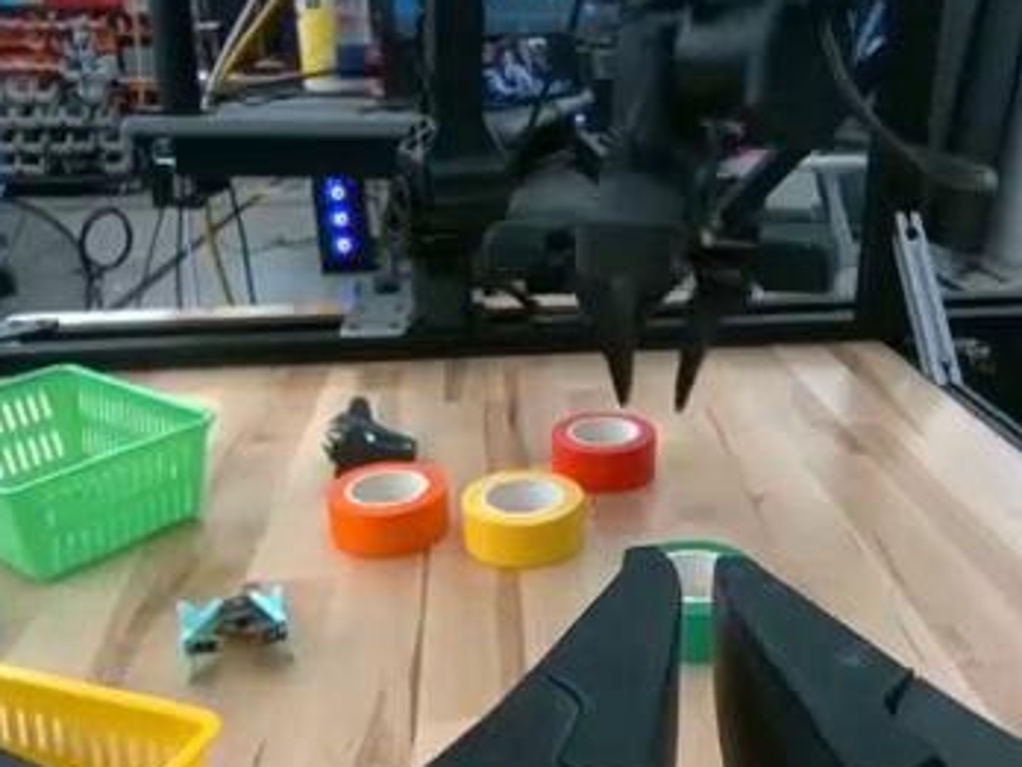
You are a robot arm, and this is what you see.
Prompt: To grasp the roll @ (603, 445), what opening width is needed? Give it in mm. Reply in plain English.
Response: 58 millimetres, roughly.

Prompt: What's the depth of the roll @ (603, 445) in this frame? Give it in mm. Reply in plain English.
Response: 538 millimetres.

